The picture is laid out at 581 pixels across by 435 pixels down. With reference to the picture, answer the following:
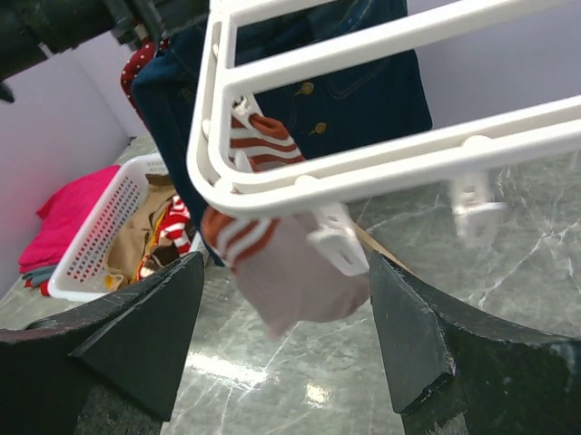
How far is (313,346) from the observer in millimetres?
545

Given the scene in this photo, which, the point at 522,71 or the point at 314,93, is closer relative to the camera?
the point at 314,93

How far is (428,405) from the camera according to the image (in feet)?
0.261

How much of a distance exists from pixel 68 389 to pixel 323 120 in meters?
0.530

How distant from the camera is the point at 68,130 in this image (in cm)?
92.6

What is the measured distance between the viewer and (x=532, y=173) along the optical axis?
657 millimetres

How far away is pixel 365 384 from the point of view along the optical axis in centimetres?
49.5

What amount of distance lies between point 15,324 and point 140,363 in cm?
83.4

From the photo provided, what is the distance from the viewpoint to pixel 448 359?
2.69 inches

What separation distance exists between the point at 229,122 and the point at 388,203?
533 mm

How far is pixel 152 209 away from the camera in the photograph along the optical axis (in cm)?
76.2

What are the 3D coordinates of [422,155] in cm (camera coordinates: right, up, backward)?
(5.4, 2.6, -15.2)

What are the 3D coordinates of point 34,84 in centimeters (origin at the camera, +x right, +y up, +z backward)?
(-62.3, 31.2, -83.9)

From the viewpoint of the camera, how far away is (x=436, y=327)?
0.076 m

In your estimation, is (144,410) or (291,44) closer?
(144,410)

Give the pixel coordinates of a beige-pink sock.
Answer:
(290, 281)

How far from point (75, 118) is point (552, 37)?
1.073 m

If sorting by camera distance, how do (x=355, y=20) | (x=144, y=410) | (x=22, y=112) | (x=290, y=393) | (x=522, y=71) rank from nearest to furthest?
(x=144, y=410)
(x=355, y=20)
(x=290, y=393)
(x=522, y=71)
(x=22, y=112)
